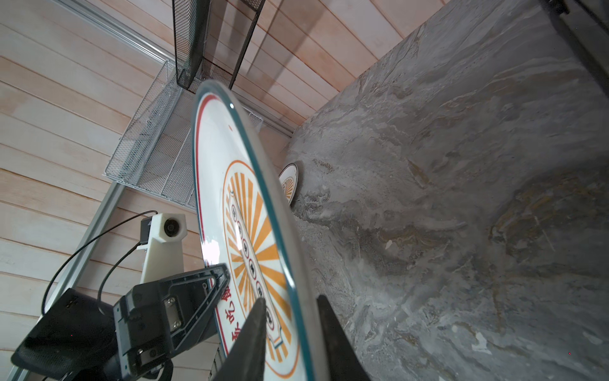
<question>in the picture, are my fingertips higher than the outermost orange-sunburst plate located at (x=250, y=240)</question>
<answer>No</answer>
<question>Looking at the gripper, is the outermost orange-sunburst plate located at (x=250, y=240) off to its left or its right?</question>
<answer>Left</answer>
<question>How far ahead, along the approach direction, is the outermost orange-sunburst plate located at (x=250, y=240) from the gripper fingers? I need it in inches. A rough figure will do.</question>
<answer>2 inches</answer>
